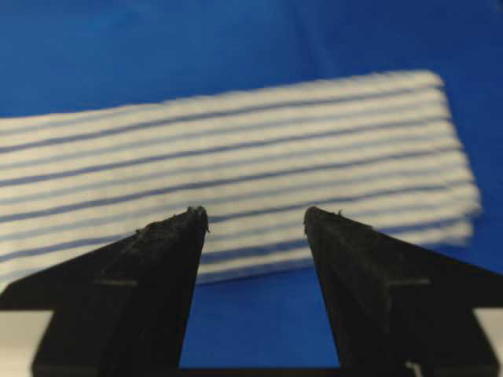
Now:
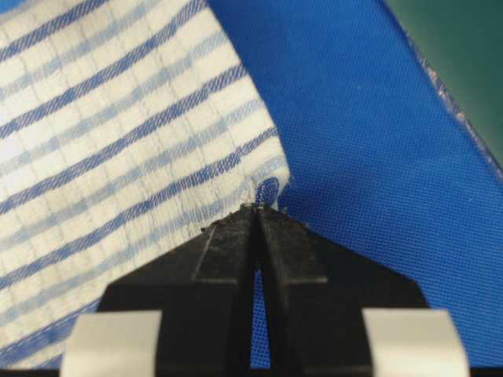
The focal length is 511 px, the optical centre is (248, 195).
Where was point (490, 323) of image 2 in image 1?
out of view
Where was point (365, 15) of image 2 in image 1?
out of view
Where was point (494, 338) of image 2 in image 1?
out of view
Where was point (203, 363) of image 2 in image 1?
on the gripper
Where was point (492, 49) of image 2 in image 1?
out of view
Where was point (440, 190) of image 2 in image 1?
out of view
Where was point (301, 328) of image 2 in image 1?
on the gripper
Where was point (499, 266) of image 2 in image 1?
out of view
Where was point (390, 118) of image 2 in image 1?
out of view
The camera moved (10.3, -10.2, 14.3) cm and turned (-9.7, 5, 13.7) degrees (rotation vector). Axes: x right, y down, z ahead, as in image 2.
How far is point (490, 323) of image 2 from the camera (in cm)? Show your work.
In image 1: out of view, so can't triangulate
Depth ≈ 20.0 cm
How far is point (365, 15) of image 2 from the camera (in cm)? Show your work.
In image 1: out of view, so can't triangulate
Depth ≈ 24.2 cm
